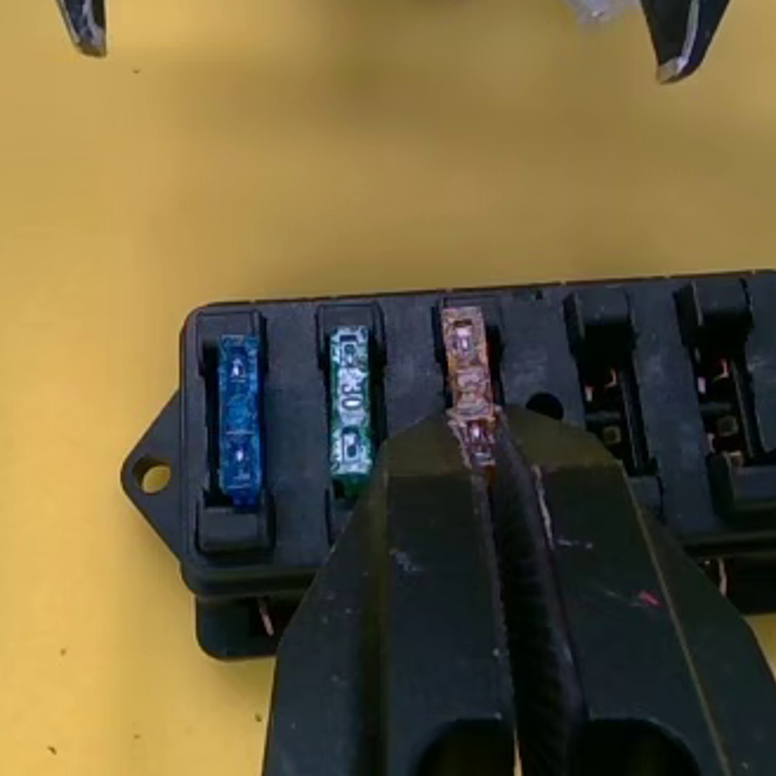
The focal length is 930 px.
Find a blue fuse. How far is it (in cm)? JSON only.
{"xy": [237, 350], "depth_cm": 11.7}
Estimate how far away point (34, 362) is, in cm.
14.3
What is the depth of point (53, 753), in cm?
12.5
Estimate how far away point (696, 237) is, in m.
0.156
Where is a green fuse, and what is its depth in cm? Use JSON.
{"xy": [352, 446], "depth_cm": 11.3}
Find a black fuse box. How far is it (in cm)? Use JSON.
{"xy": [730, 388], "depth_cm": 11.9}
